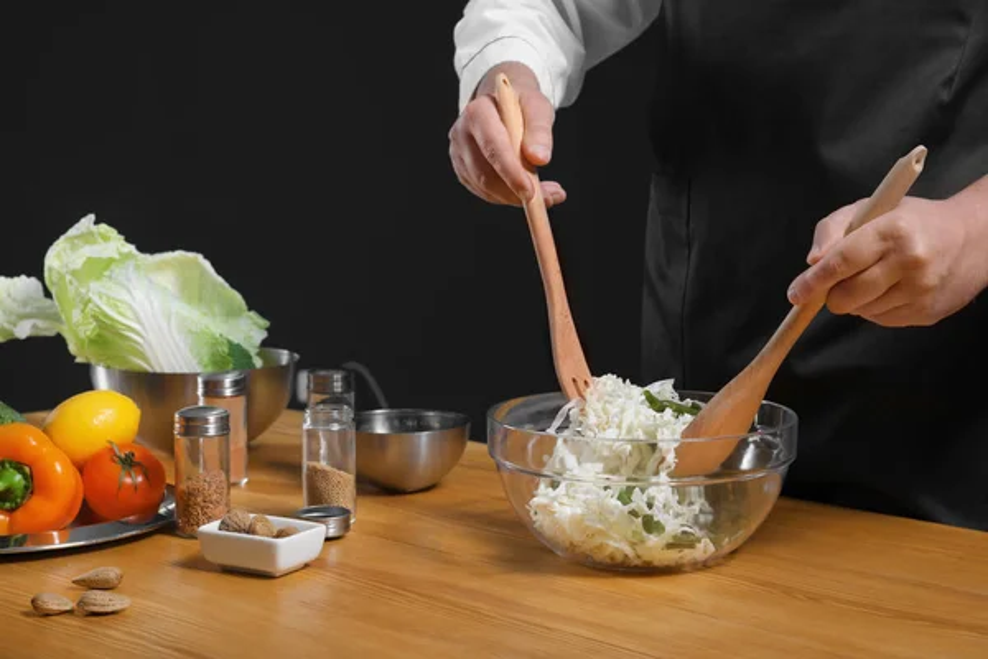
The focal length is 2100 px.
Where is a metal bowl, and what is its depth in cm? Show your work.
Position in the image: (185, 394)
Endpoints: (94, 387), (290, 387)
Span in pixels = 290 − 94 = 196 px
Actual span ≈ 17.7 cm
Depth = focal length × actual span / span in pixels = 2100 × 17.7 / 196 = 189.6 cm
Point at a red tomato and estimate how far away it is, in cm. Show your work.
Position in the image: (124, 481)
Endpoints: (83, 483), (163, 480)
Span in pixels = √((163 − 83)² + (483 − 480)²) = 80 px
Actual span ≈ 6.4 cm
Depth = focal length × actual span / span in pixels = 2100 × 6.4 / 80 = 168.0 cm
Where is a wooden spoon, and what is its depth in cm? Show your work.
Position in the image: (779, 345)
Endpoints: (684, 473), (924, 147)
Span in pixels = √((924 − 684)² + (473 − 147)²) = 405 px
Actual span ≈ 29.5 cm
Depth = focal length × actual span / span in pixels = 2100 × 29.5 / 405 = 153.0 cm
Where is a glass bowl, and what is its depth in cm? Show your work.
Position in the image: (636, 490)
Endpoints: (501, 476), (778, 496)
Span in pixels = √((778 − 501)² + (496 − 476)²) = 278 px
Actual span ≈ 20.4 cm
Depth = focal length × actual span / span in pixels = 2100 × 20.4 / 278 = 154.1 cm
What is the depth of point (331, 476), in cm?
169.5
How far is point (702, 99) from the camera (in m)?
1.952
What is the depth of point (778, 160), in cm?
188.7
